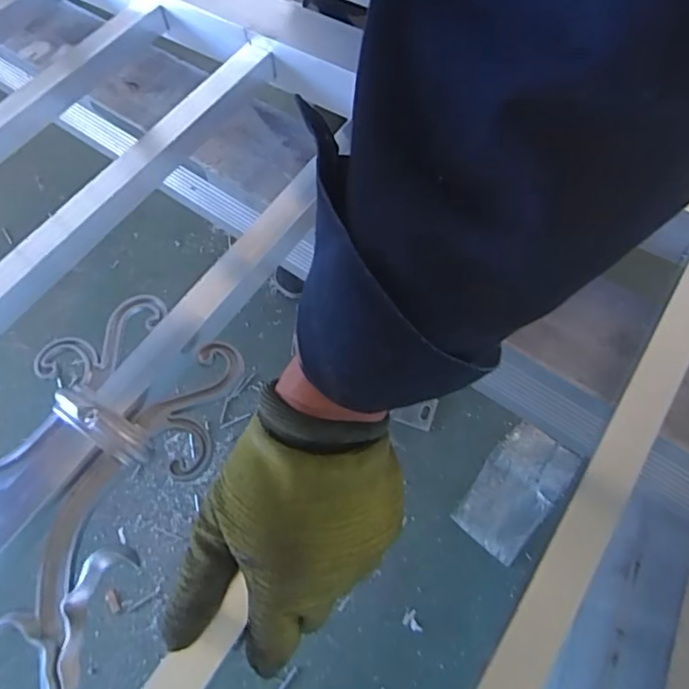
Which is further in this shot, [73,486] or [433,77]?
[73,486]

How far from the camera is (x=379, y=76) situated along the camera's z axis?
194 millimetres

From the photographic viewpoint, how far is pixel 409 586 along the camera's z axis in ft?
2.403

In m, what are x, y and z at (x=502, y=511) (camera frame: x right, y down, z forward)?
(0.214, 0.227, 0.745)

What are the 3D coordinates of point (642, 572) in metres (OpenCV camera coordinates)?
(0.271, 0.207, 0.500)

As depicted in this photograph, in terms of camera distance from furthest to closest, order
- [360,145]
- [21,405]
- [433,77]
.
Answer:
[21,405] → [360,145] → [433,77]

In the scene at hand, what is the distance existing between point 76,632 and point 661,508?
457mm

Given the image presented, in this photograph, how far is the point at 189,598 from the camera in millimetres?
279

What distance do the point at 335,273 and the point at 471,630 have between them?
2.061 ft

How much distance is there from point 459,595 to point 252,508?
545mm

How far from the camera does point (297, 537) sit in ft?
0.864

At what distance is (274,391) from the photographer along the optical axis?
0.282 metres

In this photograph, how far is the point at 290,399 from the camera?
0.888 ft

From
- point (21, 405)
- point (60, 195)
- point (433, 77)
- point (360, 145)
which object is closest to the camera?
point (433, 77)

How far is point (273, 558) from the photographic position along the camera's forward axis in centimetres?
26.3

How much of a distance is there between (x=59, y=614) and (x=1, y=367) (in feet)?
2.379

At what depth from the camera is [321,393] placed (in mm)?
260

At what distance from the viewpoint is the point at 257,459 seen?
27.6 centimetres

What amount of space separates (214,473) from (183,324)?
0.485 m

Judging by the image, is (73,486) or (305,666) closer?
(73,486)

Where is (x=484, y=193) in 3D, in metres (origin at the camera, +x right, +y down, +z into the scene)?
(0.045, -0.048, 0.175)

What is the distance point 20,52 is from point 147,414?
50.1 centimetres

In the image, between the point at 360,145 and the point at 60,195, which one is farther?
the point at 60,195
